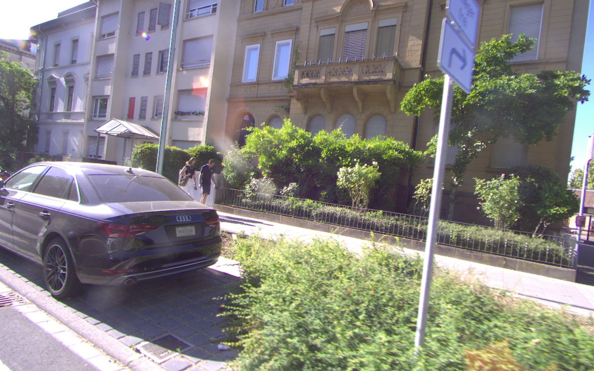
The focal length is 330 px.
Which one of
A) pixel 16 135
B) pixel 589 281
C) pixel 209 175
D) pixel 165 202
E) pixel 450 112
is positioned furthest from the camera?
pixel 16 135

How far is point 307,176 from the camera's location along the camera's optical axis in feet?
41.8

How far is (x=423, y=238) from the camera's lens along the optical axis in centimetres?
817

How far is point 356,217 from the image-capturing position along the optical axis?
30.0 ft

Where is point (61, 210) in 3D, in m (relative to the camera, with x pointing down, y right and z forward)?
(0.27, -2.61, 3.68)

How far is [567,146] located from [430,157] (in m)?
4.11

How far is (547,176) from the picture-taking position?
9320 mm

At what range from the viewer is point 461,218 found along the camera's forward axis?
11587mm

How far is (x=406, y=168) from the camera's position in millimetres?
11225

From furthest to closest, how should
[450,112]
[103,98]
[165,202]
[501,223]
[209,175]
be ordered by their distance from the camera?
[103,98] → [209,175] → [501,223] → [165,202] → [450,112]

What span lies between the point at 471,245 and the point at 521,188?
327cm

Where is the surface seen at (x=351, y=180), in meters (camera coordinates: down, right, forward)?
(-0.14, 1.58, 9.50)

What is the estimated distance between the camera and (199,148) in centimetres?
1707

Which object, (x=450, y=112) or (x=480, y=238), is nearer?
(x=450, y=112)

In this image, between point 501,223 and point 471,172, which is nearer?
point 501,223

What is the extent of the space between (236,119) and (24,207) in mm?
14298

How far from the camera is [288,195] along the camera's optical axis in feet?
37.1

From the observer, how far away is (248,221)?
404 inches

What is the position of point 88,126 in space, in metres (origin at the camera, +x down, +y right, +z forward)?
(-4.10, -15.16, 24.23)

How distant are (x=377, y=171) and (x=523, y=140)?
4118mm

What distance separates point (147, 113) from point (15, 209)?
62.8 feet

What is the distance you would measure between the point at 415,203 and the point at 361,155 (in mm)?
2426
